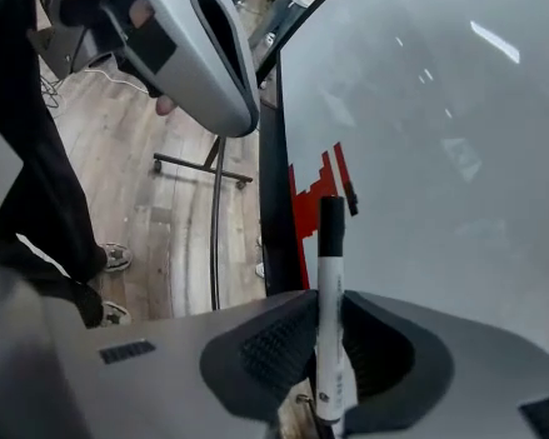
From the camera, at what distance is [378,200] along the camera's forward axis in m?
0.16

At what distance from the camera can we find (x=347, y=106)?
7.98 inches

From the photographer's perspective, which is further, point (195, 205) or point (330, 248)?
point (195, 205)

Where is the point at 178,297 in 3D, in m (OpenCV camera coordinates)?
(-0.475, 0.372, 0.899)

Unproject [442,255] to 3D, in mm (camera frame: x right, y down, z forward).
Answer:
(119, 31, 103)

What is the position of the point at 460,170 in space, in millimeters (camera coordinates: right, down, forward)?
(135, -34, 93)

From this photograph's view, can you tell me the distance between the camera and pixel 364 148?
175mm

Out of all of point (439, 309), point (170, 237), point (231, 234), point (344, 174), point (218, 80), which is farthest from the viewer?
point (231, 234)

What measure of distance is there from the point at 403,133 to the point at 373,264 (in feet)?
0.42

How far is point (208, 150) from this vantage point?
122.1 cm

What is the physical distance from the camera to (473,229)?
0.09 metres

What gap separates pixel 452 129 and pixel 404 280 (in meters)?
0.13

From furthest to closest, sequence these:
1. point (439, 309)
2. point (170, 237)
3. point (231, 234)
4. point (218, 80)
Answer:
1. point (231, 234)
2. point (170, 237)
3. point (439, 309)
4. point (218, 80)

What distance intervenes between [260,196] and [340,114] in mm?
155

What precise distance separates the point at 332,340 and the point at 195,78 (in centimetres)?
16.1

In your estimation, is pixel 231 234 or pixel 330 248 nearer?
pixel 330 248

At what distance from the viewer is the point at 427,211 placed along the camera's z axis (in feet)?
0.38

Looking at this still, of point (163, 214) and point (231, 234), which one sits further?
point (231, 234)

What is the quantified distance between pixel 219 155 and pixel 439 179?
79.4 centimetres

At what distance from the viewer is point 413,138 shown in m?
0.13

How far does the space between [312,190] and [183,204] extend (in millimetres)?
982

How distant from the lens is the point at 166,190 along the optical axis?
1.02 metres

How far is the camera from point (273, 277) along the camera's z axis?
0.760 ft
